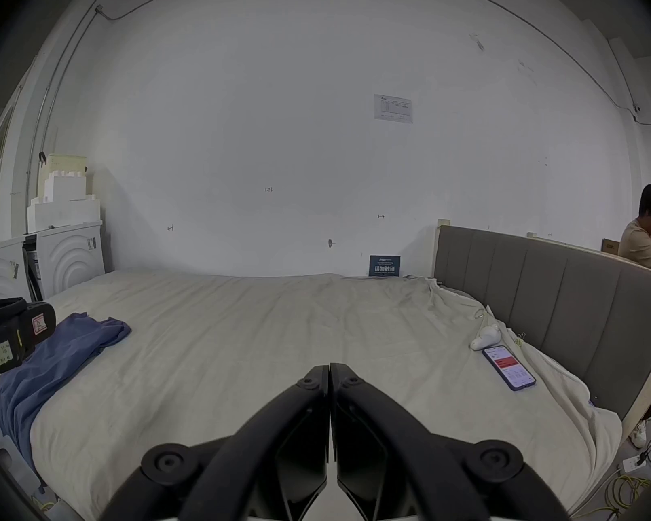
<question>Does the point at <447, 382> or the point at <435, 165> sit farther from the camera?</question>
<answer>the point at <435, 165></answer>
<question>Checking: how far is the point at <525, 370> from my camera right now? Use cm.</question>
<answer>36.6 centimetres</answer>
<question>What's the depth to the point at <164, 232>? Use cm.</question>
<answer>120.5 centimetres</answer>
